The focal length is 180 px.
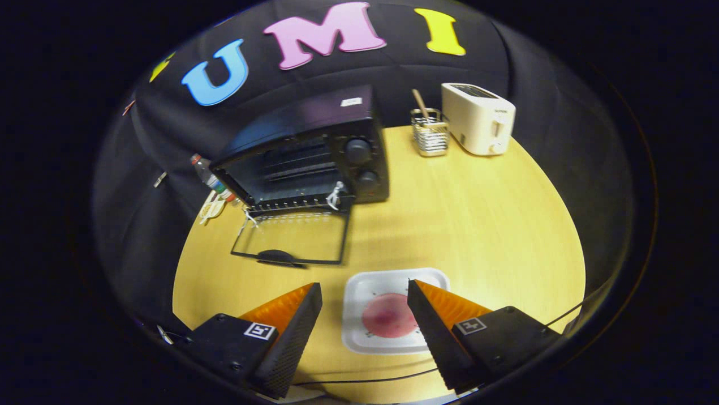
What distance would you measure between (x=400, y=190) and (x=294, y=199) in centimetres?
21.3

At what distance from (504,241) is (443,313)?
269mm

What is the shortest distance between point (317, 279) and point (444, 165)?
0.390 meters

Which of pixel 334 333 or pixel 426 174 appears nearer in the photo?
pixel 334 333

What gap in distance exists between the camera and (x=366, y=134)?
22.7 cm

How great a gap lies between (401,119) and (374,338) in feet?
2.573

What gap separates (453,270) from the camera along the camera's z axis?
0.243m

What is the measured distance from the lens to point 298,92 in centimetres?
52.0

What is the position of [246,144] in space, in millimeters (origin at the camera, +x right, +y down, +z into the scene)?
(-191, -112, 250)

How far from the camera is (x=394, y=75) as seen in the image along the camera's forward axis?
1.583 ft

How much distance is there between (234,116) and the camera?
0.543 meters

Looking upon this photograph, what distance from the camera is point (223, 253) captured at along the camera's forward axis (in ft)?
1.180

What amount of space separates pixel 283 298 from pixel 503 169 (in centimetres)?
51.0

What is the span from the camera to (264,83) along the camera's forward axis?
0.455m

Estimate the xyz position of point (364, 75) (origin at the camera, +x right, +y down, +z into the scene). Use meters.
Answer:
(0.013, -0.511, 0.486)

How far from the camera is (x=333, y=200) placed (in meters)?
0.320

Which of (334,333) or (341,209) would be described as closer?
(334,333)

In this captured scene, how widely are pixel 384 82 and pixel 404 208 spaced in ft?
1.762

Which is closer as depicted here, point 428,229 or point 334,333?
point 334,333

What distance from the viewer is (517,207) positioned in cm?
27.5

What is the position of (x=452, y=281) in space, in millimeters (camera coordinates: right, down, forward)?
(144, 142, 232)
